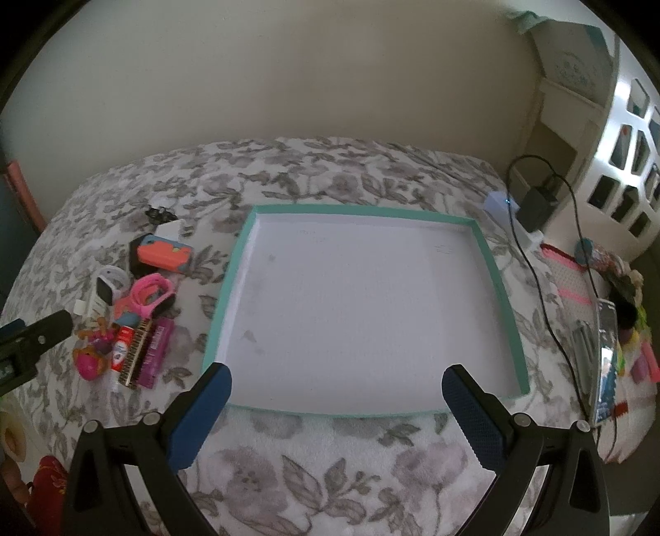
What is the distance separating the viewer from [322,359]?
221mm

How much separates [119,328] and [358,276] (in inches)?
11.29

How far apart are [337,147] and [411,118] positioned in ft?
0.634

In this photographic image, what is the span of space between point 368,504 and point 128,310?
312 millimetres

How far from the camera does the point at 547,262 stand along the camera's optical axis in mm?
304

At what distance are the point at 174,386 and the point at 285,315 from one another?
13.6 cm

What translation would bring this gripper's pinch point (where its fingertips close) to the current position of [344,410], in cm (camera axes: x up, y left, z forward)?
(-6.4, -0.7, 6.8)

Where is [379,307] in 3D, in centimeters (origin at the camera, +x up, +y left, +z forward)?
(-1.7, -4.4, 25.1)

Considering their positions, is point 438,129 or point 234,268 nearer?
point 234,268

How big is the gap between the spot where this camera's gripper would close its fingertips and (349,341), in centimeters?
10.3

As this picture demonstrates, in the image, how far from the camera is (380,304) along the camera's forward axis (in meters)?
0.253

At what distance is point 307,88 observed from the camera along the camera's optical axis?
416mm

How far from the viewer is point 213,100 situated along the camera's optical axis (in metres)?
0.421

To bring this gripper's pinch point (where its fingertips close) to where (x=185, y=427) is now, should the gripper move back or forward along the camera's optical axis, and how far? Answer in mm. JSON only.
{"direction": "back", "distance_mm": 68}

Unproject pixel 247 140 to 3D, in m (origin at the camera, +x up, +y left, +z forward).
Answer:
(0.341, 0.197, 0.478)

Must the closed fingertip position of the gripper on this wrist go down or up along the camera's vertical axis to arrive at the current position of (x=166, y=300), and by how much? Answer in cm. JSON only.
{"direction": "up", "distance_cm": 2.6}

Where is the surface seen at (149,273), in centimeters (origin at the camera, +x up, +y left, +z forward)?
(2.3, 24.6, 27.1)

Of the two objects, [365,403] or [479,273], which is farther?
[479,273]

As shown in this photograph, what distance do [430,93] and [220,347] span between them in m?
0.600

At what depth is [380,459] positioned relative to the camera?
0.569 feet

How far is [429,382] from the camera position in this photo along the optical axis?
20.9 cm

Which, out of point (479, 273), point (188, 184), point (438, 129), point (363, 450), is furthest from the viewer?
point (438, 129)

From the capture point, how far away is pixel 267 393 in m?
0.202

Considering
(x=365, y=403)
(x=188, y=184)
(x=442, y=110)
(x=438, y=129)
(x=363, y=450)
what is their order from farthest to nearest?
(x=438, y=129)
(x=442, y=110)
(x=188, y=184)
(x=365, y=403)
(x=363, y=450)

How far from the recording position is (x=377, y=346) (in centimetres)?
22.9

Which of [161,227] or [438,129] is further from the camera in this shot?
[438,129]

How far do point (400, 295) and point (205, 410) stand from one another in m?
0.220
